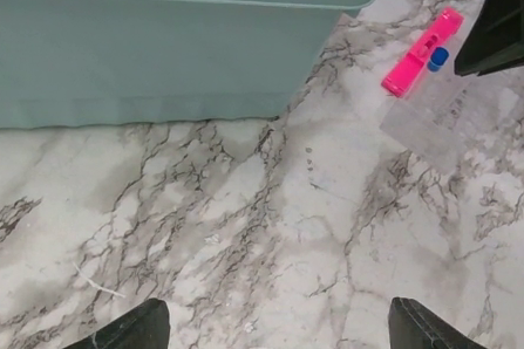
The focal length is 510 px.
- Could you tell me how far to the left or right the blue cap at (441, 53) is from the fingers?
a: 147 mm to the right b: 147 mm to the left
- a
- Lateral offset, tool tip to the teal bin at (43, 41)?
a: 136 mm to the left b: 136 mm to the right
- a
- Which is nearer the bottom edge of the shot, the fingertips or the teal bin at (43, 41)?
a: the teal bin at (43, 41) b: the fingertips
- b
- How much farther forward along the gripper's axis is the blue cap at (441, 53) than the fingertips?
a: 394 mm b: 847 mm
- a
